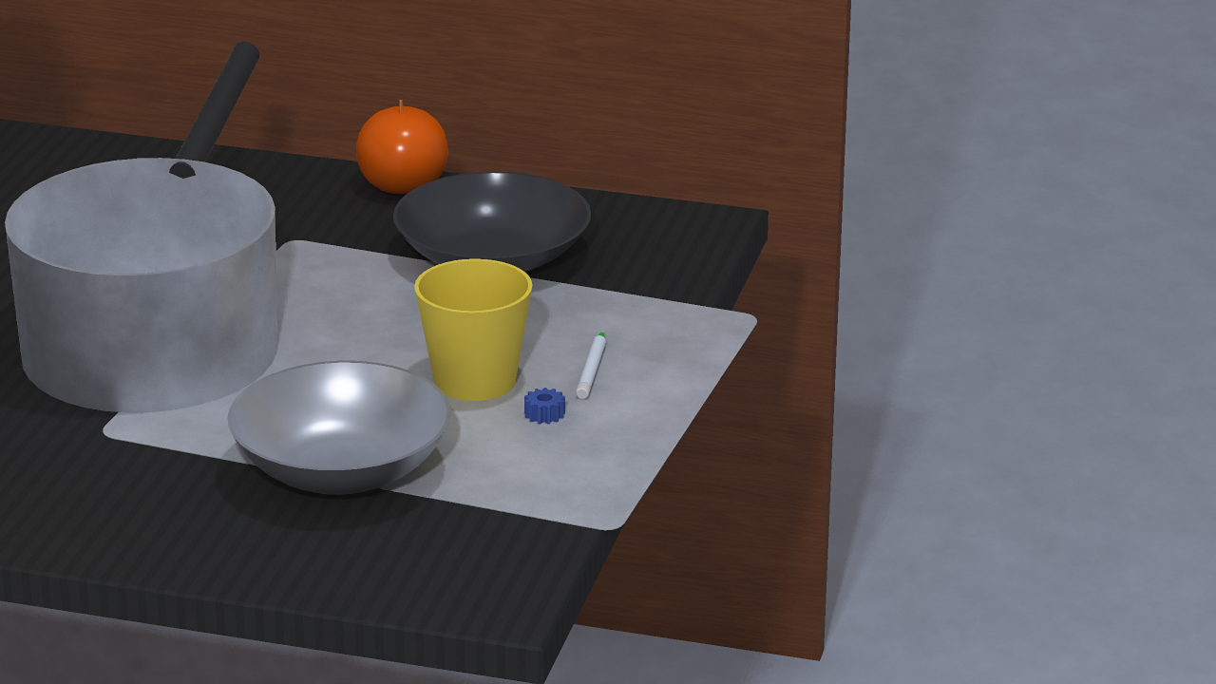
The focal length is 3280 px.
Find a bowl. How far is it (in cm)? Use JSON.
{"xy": [339, 425], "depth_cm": 238.2}
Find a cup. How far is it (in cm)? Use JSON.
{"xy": [474, 325], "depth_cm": 238.8}
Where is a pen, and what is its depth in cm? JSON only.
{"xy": [591, 366], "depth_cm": 246.0}
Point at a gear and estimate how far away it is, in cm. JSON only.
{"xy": [544, 406], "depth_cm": 239.7}
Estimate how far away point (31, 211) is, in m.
2.49
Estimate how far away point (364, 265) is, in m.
2.63
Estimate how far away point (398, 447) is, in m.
2.36
